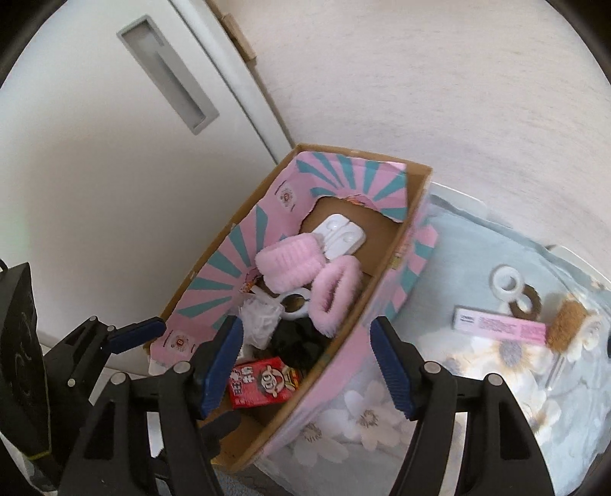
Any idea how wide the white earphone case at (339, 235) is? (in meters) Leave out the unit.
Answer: 0.049
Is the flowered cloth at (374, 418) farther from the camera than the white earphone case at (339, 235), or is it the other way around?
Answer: white earphone case
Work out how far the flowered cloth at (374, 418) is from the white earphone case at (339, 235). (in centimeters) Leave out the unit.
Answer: 19.8
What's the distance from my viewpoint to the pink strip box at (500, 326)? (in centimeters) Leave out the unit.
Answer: 15.7
